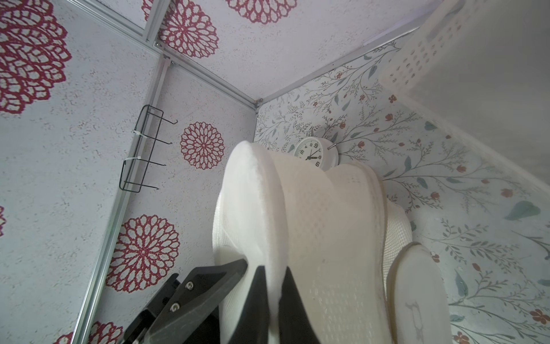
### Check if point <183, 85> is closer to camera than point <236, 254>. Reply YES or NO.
NO.

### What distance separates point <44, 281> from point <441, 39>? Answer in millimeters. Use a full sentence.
The direct distance between point <44, 281> and point <441, 39> works out to 972 mm.

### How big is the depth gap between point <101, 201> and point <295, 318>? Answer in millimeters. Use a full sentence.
The offset in depth of point <101, 201> relative to point <295, 318> is 466 mm.

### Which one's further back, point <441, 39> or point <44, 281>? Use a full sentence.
Looking at point <441, 39> and point <44, 281>, the one further back is point <44, 281>.

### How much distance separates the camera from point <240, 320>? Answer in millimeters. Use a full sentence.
The distance from the camera to point <240, 320> is 64 mm.

